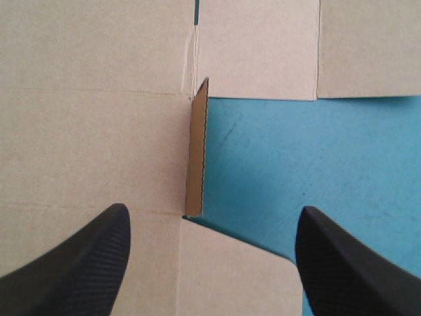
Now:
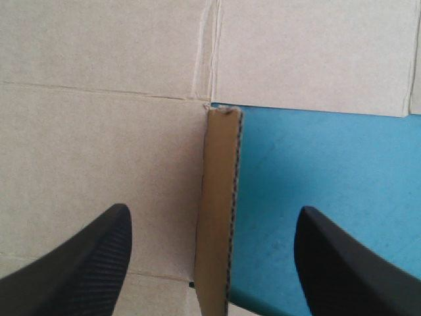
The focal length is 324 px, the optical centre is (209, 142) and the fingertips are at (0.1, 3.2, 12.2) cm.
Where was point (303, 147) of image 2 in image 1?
[254, 123]
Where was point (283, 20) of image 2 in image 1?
[237, 43]
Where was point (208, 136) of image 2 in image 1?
[192, 117]
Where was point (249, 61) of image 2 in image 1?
[217, 69]
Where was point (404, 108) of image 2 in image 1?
[314, 95]
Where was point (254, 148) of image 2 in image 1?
[223, 125]
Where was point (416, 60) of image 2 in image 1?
[318, 65]
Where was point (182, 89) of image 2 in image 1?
[174, 88]
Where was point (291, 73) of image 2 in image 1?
[244, 75]
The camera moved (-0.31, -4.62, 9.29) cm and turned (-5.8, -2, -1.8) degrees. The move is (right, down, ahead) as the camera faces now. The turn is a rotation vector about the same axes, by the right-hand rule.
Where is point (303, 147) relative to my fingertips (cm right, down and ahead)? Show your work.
In image 1: (254, 123)
Lens distortion: small
With the camera's turn undone = (254, 123) rotated by (5.8, 2, 1.8) degrees = (267, 91)
Disparity in y = 91 - 147 = -56 px
Pixels from centre = 91 - 142 = -51 px
Depth = (focal length * move down - pixels from centre * move ahead) / disparity = (324 * (-4.62) - (-51) * 9.29) / (-56) = (-1496.88 - (-473.79)) / (-56) = -1023.09 / (-56) = 18.3 cm
Right of the camera = (x - centre x) * depth / focal length = (303 - 209) * 18.3 / 324 = 5.3 cm
Down from the camera = (y - centre y) * depth / focal length = (147 - 142) * 18.3 / 324 = 0.3 cm
From the fingertips = (right, down, depth) - fingertips = (5.3, 0.3, 18.3) - (0.1, 3.2, 12.2) = (5.2, -2.9, 6.1) cm
Between the fingers? no
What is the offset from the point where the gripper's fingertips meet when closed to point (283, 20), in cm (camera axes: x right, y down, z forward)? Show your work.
In image 1: (237, 43)
Lens distortion: small
With the camera's turn undone = (237, 43) rotated by (5.8, 2, 1.8) degrees = (253, 7)
Disparity in x = 253 - 283 = -30 px
Pixels from centre = 253 - 209 = 44 px
Depth = (focal length * move right - pixels from centre * move ahead) / disparity = (324 * (-0.31) - 44 * 9.29) / (-30) = (-100.44 - 408.76) / (-30) = -509.2 / (-30) = 17.0 cm
Right of the camera = (x - centre x) * depth / focal length = (283 - 209) * 17.0 / 324 = 3.9 cm
Down from the camera = (y - centre y) * depth / focal length = (20 - 142) * 17.0 / 324 = -6.4 cm
From the fingertips = (right, down, depth) - fingertips = (3.9, -6.4, 17.0) - (0.1, 3.2, 12.2) = (3.8, -9.6, 4.8) cm
Between the fingers? no
